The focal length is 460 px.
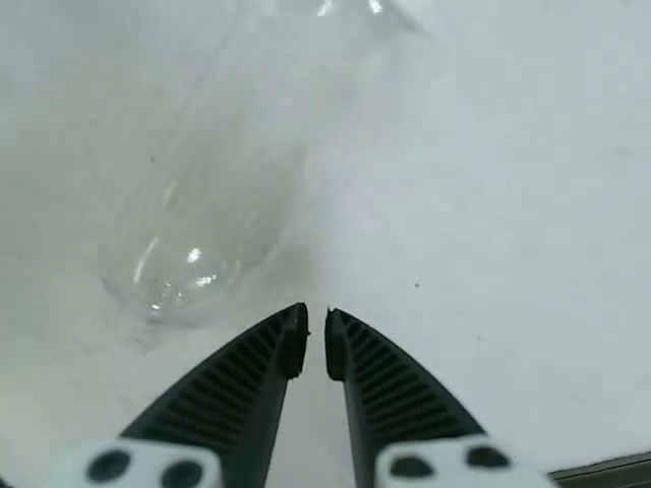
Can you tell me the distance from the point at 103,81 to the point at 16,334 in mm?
106

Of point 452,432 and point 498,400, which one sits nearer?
point 452,432

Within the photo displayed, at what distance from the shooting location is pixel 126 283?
168mm

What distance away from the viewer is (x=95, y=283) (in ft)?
0.553

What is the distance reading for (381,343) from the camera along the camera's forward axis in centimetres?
11.2

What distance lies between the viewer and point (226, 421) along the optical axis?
8.8 cm

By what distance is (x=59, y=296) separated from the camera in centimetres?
17.1

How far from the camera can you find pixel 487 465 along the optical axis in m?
0.074

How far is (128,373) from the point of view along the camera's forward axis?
182 millimetres

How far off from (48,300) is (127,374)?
1.61 inches

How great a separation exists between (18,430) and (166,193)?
0.434 feet

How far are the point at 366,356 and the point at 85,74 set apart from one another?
0.390 ft

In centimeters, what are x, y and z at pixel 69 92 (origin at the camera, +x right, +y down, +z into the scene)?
(-8.2, -4.7, 14.3)

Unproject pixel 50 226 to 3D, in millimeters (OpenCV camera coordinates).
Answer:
(-98, -6, 160)

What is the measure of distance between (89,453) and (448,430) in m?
0.062

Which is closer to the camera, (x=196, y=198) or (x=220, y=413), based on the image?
(x=220, y=413)

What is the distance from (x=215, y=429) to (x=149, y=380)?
0.366ft

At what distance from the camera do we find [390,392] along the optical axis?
97 millimetres

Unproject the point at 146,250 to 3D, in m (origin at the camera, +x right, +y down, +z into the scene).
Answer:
(-0.066, 0.002, 0.164)

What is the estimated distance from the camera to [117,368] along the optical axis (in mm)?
182
